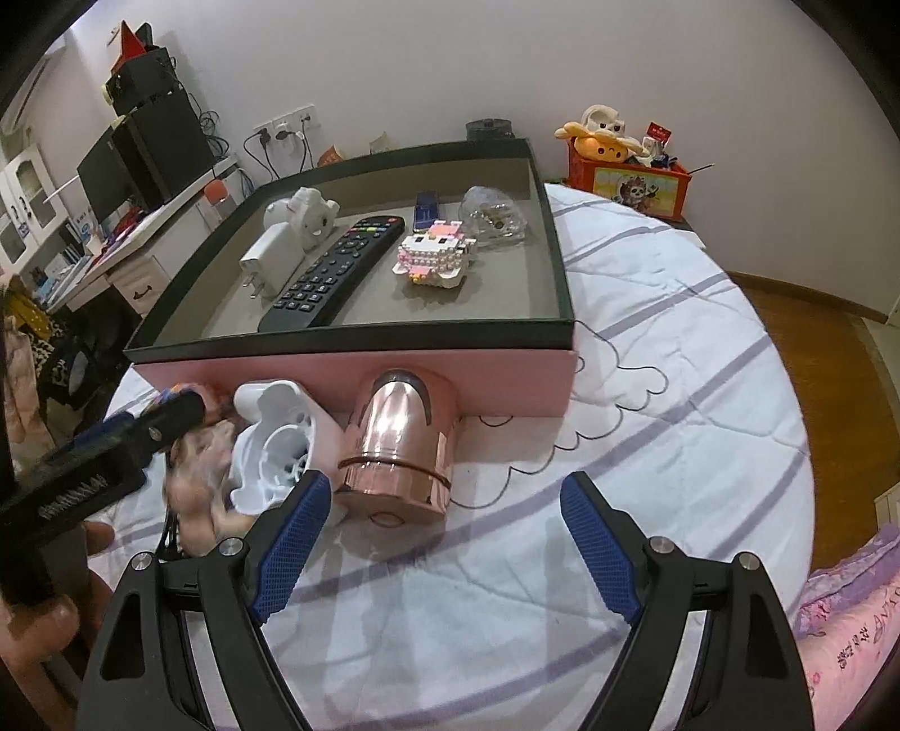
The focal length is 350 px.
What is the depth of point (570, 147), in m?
0.789
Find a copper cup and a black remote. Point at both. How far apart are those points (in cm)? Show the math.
Copper cup: pixel (395, 465), depth ≈ 11.8 cm
Black remote: pixel (316, 295), depth ≈ 20.3 cm
Offset across the image ≈ 10.5 cm
Depth offset = 20.3 − 11.8 = 8.5 cm
Total distance = √(offset across the image² + depth offset²) = √(10.5² + 8.5²) = 13.5 cm
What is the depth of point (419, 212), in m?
0.249
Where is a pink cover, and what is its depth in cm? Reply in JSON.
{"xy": [495, 382], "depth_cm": 13.9}
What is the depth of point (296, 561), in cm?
8.3
